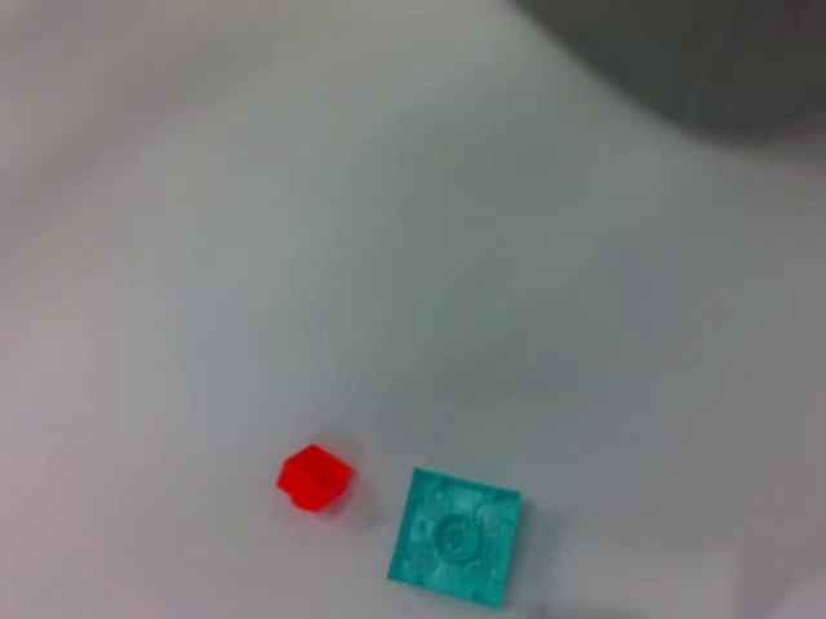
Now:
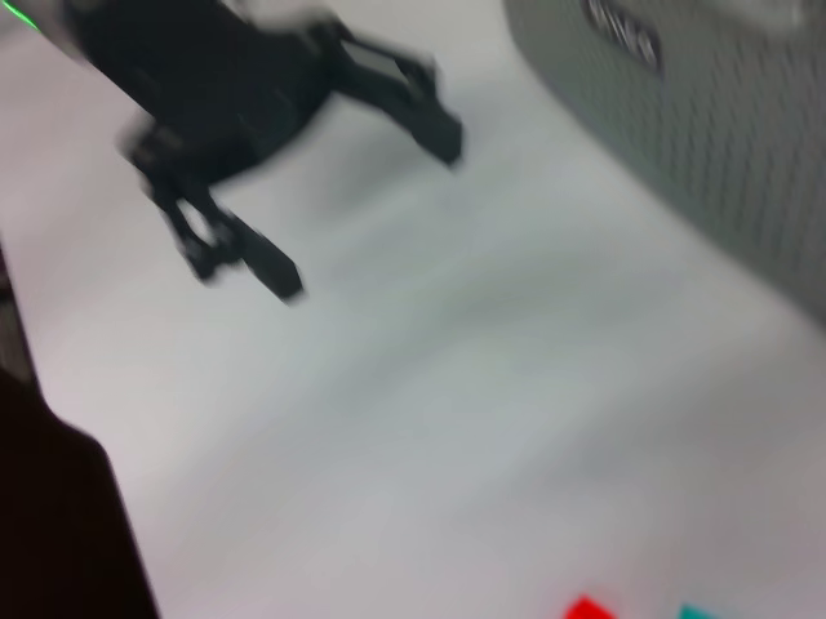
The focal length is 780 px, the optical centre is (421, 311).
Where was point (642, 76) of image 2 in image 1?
out of view
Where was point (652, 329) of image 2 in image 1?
[408, 84]
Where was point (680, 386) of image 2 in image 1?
[438, 155]
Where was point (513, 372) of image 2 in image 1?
[227, 148]
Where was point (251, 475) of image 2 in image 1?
out of view
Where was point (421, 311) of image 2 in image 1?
[107, 72]
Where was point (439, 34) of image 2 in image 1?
out of view
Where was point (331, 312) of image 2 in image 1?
out of view
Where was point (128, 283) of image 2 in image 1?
out of view
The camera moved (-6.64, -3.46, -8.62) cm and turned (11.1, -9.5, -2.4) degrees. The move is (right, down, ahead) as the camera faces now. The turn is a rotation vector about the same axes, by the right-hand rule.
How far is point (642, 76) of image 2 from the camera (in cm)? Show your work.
Same point in image 1: out of view, so can't triangulate
Estimated depth ≈ 34.1 cm
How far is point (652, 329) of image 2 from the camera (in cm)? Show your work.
Same point in image 1: (408, 84)
Lens distortion: small
Without the rotation = (408, 84) rotated by (-11.1, 9.5, 2.4) degrees = (543, 242)
Parallax in x = 543 − 652 = -109 px
Pixels from centre = 543 − 421 = 122 px
Depth = (focal length × move right − pixels from centre × move ahead) ÷ parallax = (780 × (-6.64) − 122 × (-8.62)) ÷ (-109) = (-5179.2 − (-1051.64)) ÷ (-109) = -4127.56 ÷ (-109) = 37.9 cm
